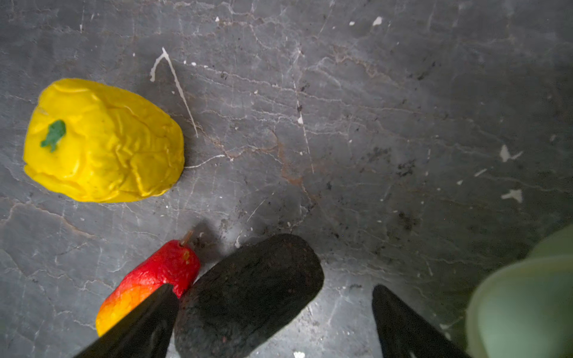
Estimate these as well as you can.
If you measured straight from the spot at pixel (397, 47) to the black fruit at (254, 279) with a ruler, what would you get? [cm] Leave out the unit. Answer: 15.9
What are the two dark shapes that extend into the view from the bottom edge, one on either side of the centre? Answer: The gripper's fingers
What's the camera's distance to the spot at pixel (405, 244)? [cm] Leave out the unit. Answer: 13.1
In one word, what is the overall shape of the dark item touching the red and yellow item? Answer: Oval
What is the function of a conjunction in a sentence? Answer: A conjunction joins words, phrases or clauses together.
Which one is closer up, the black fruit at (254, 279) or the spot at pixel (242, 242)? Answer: black fruit at (254, 279)
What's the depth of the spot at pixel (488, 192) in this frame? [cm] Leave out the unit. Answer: 12.4
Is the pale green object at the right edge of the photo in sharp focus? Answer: No, it is blurred
